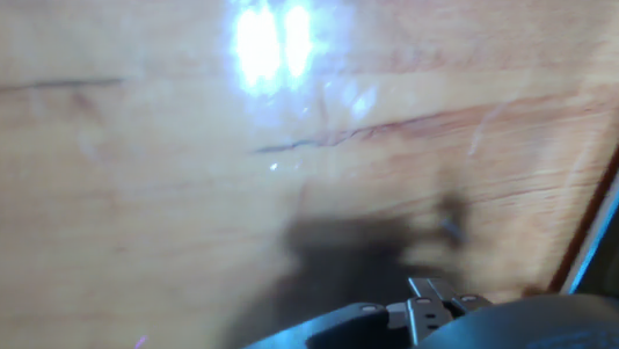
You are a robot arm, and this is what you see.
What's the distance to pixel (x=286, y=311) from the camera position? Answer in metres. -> It's about 0.430 metres away.
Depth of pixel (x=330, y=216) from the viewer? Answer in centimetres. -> Depth: 42.4 centimetres.
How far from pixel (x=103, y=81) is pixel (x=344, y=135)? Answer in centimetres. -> Best guess: 18.8 centimetres.
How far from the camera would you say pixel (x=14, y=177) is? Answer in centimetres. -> Somewhere near 41.3 centimetres.
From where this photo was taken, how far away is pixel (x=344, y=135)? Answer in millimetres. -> 417 millimetres.
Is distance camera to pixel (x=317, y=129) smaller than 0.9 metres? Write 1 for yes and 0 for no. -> 1
